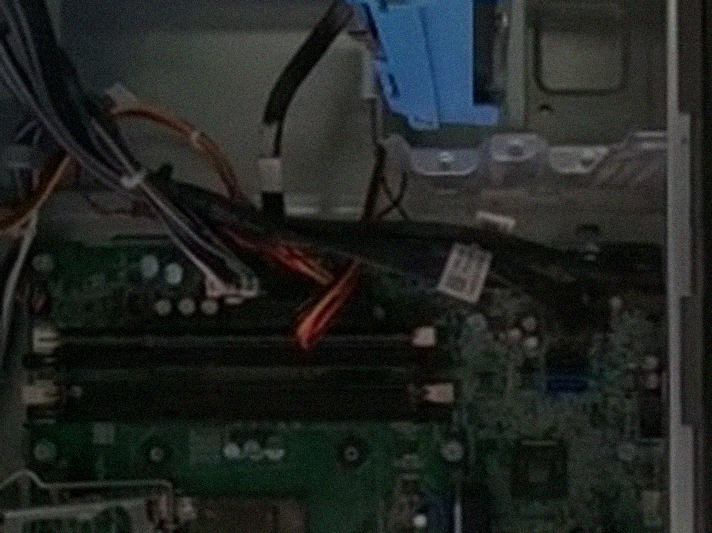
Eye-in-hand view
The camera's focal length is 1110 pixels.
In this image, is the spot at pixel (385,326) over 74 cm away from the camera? No
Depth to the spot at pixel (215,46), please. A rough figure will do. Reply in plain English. 45 cm, roughly.
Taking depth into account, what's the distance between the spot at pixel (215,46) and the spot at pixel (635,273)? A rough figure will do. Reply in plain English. I get 19 cm.
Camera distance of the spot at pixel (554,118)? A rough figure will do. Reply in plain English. I'd estimate 43 cm.
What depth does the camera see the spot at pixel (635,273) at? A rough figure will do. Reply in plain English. Depth: 38 cm.
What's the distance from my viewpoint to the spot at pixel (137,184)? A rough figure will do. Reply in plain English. Maybe 37 cm.
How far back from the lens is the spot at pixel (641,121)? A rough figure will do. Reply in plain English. 43 cm or so.
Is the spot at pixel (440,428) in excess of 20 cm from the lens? Yes
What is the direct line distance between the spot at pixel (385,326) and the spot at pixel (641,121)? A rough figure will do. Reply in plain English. Straight line: 13 cm.
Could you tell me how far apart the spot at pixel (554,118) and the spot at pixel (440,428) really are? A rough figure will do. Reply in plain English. 13 cm
